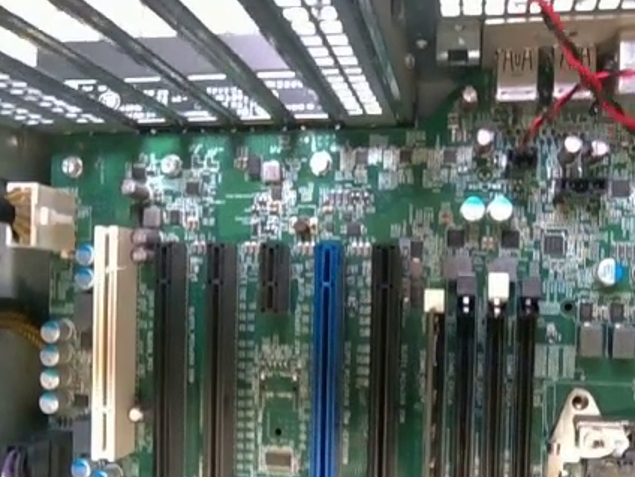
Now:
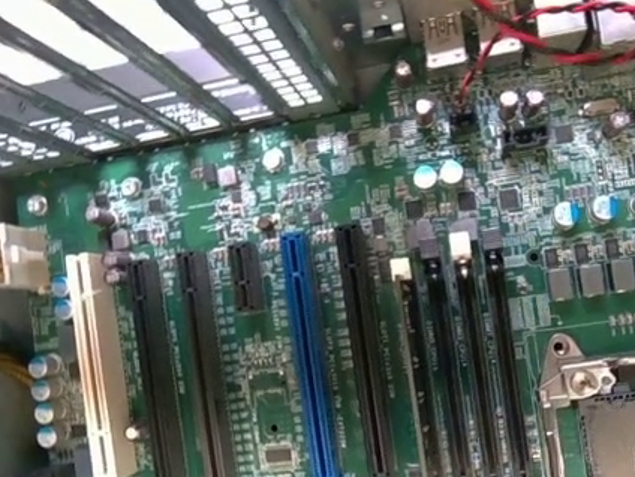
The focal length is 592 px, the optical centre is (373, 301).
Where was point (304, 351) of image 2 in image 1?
[322, 361]
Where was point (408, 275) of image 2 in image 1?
[441, 307]
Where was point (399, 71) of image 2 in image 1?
[465, 96]
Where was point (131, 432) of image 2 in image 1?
[134, 413]
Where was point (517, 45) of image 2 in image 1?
[590, 92]
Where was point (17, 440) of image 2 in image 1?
[18, 401]
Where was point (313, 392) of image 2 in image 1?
[324, 403]
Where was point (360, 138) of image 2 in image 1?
[412, 157]
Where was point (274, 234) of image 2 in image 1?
[309, 238]
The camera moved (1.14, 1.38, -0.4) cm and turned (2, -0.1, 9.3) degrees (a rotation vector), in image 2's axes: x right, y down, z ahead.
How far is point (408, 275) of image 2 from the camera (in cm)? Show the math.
Match in image 1: (441, 307)
Lens distortion: small
Without the rotation = (441, 307) rotated by (-2, 0.1, -9.3) degrees = (444, 316)
Disparity in y = 316 - 275 = 41 px
Pixels from centre = 316 - 301 = 15 px
Depth = (focal length * move down - pixels from centre * move ahead) / disparity = (592 * 1.38 - 15 * (-0.4)) / 41 = (816.96 - (-6)) / 41 = 822.96 / 41 = 20.1 cm
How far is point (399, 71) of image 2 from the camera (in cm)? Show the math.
Match in image 1: (465, 96)
Lens distortion: small
Without the rotation = (465, 96) rotated by (-2, 0.1, -9.3) degrees = (433, 107)
Disparity in y = 107 - 71 = 36 px
Pixels from centre = 107 - 301 = -194 px
Depth = (focal length * move down - pixels from centre * move ahead) / disparity = (592 * 1.38 - (-194) * (-0.4)) / 36 = (816.96 - 77.6) / 36 = 739.36 / 36 = 20.5 cm
